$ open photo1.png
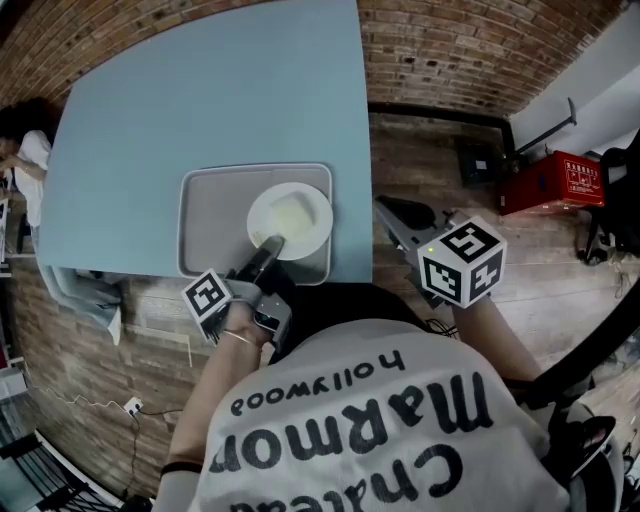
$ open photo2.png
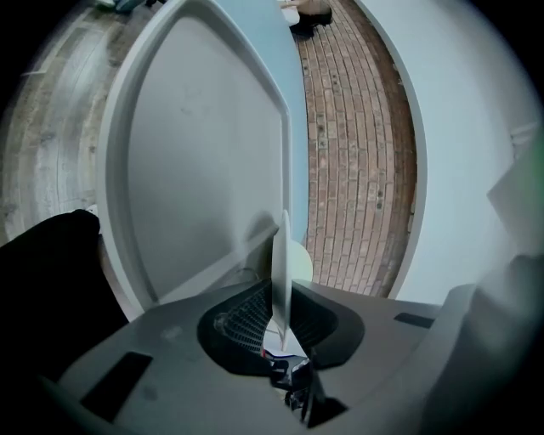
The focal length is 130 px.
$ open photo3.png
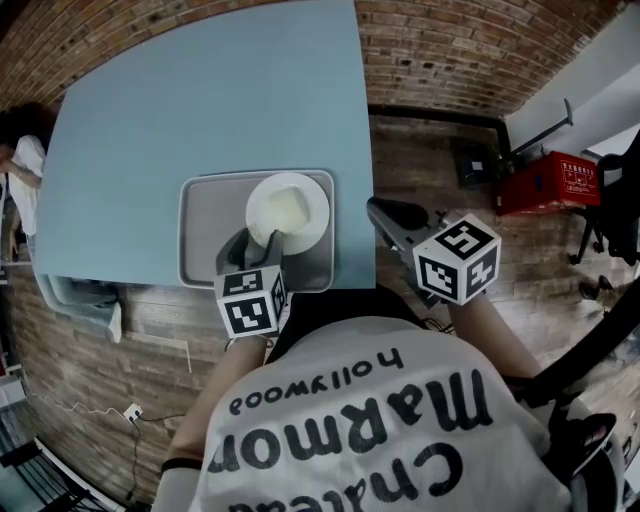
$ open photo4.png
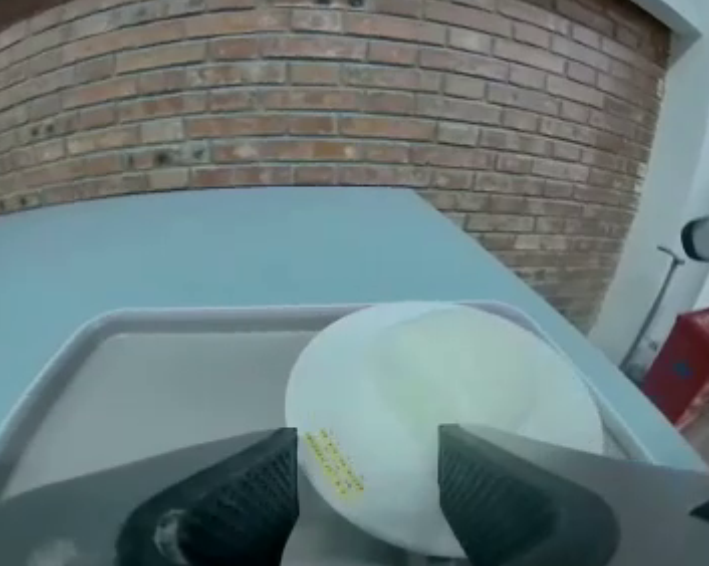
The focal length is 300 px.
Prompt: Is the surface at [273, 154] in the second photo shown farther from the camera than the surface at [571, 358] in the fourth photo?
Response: no

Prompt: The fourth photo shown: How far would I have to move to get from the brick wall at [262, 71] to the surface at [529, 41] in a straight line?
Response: about 68.8cm

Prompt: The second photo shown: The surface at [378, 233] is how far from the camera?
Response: about 68.5cm

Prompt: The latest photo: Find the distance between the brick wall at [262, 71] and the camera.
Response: about 60.3cm

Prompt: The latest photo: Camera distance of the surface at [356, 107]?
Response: about 66.3cm

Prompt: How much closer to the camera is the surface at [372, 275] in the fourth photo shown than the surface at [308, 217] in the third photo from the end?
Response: 50.0cm

